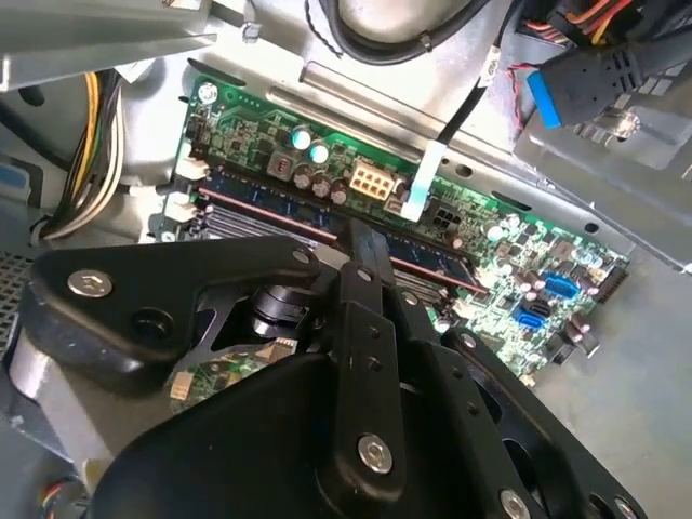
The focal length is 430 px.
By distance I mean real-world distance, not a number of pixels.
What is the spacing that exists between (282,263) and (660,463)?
0.21 m

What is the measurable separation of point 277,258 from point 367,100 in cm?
12.3

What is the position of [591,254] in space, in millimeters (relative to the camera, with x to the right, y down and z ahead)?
(134, -2, 231)

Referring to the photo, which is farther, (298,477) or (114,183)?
(114,183)

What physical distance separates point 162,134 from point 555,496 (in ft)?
0.65

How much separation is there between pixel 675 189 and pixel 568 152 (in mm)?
55

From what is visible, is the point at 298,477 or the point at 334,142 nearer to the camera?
the point at 298,477

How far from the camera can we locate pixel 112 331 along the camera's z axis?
6.4 cm

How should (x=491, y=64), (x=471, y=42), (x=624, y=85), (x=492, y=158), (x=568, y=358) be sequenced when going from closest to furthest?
(x=624, y=85) < (x=491, y=64) < (x=471, y=42) < (x=492, y=158) < (x=568, y=358)

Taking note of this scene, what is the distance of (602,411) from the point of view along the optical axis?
0.752 feet

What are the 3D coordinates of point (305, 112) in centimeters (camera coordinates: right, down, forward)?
(-1.8, -6.5, 19.1)

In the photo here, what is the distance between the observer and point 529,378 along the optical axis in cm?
27.3

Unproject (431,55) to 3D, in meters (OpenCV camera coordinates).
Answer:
(0.039, -0.092, 0.193)

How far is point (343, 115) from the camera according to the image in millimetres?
198

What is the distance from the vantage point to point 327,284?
114 mm

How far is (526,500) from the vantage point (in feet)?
0.22

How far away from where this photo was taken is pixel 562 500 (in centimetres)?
7.8

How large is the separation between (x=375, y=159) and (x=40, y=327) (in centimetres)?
15.7

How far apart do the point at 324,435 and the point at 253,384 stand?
1.6 cm

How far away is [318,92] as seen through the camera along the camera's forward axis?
0.632 feet

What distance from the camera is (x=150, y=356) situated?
0.06 meters

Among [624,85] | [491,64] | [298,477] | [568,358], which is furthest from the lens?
[568,358]

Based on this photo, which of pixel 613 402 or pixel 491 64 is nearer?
pixel 491 64
